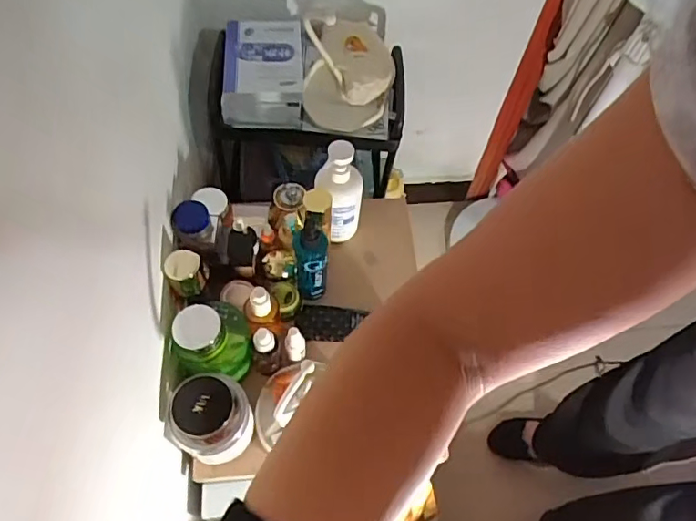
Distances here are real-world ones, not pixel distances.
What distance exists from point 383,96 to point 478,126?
0.456 m

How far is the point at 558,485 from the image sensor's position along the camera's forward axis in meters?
1.116

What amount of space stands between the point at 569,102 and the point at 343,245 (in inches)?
21.43

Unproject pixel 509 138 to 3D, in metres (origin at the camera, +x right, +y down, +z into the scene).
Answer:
(0.375, -0.282, 1.247)

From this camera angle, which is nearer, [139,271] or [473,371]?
[473,371]

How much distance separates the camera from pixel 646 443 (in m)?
0.860

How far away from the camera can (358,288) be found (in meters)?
0.867

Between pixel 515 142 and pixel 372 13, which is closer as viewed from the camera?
pixel 372 13

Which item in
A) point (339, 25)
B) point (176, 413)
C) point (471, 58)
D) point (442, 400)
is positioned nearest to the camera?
point (442, 400)

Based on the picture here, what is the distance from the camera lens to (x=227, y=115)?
85.5 cm

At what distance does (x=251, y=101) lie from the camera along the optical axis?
83.6 centimetres

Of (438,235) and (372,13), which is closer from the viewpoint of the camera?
(372,13)

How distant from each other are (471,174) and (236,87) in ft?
2.478

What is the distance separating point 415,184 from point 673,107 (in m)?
1.203

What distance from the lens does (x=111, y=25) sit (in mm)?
689

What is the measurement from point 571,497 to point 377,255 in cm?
68.7

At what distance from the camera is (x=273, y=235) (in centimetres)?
83.1

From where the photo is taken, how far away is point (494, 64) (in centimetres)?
108.8

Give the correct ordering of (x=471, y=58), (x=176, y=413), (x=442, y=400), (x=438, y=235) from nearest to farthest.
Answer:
(x=442, y=400) < (x=176, y=413) < (x=471, y=58) < (x=438, y=235)

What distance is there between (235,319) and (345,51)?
1.601 feet

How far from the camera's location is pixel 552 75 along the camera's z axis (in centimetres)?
102.8

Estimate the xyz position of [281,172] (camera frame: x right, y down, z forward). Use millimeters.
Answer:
(-127, -169, 1035)

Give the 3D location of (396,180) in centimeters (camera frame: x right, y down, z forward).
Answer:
(12.0, -19.7, 132.7)
